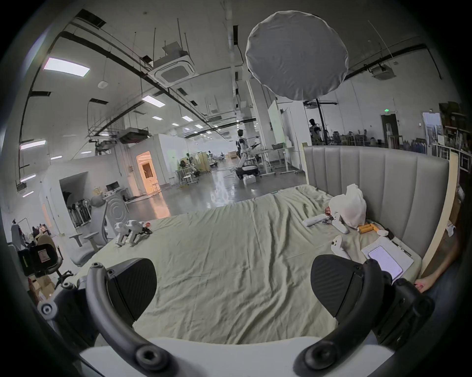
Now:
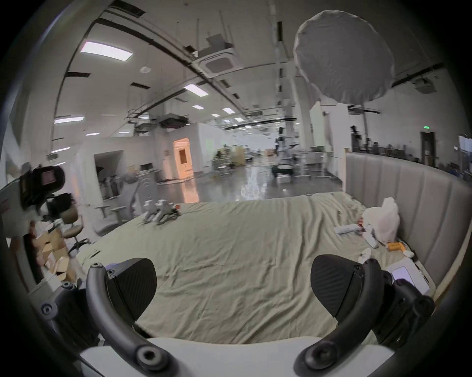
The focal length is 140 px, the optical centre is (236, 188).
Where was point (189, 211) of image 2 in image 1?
[160, 227]
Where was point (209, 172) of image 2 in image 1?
[176, 183]
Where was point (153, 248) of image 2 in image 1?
hidden
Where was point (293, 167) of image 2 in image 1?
[257, 166]
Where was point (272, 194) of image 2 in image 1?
[241, 196]
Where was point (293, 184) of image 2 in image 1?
[260, 183]
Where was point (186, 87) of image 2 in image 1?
[143, 98]
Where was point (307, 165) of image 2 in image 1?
[270, 163]
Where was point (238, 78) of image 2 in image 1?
[194, 86]
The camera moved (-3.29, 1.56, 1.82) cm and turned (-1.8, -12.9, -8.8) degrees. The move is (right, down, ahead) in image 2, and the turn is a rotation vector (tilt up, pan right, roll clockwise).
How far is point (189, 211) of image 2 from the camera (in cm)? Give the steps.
Same point in image 1: (160, 227)
Lens distortion: too large to triangulate
Depth ≈ 117.3 cm
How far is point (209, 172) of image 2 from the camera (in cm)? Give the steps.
Same point in image 1: (176, 183)
Lens distortion: small
With the camera's turn undone = (176, 183) rotated by (1.8, 12.9, 8.8) degrees = (212, 173)
Shift in x = 212 - 209 = 3 px, too small to triangulate
Depth ≈ 715.9 cm
